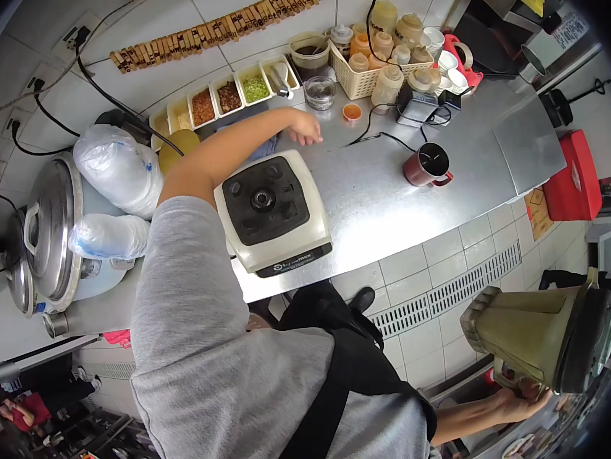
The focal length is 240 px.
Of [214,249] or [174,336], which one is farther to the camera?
[214,249]

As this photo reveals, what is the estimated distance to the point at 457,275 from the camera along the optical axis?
1286mm

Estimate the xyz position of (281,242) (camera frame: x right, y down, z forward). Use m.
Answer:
(-0.042, 0.023, 0.413)

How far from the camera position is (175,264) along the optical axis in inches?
6.55

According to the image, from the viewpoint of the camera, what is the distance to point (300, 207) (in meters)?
0.396

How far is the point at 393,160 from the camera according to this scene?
1.856 feet

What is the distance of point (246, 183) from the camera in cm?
40.0

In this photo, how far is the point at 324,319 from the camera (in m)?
0.490

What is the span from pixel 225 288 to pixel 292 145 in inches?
18.73

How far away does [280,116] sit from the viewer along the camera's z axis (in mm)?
370

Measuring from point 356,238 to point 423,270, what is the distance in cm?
99.1

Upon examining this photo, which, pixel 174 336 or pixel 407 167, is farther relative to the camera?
pixel 407 167

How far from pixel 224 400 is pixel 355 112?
637mm

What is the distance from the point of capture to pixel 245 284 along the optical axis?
579 millimetres

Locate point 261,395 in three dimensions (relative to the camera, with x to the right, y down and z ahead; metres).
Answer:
(-0.031, 0.124, 0.142)

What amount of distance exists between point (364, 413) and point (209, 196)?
304 millimetres

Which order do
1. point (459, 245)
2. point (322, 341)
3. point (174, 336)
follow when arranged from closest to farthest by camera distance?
point (174, 336), point (322, 341), point (459, 245)

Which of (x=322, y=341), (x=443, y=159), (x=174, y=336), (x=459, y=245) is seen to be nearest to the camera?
(x=174, y=336)

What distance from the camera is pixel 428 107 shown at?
454 millimetres

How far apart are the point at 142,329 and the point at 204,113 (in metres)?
0.567

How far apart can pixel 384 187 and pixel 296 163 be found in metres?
0.268

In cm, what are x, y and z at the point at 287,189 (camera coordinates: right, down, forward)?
(-3.1, -6.9, 39.7)

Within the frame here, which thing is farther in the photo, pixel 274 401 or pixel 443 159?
pixel 443 159
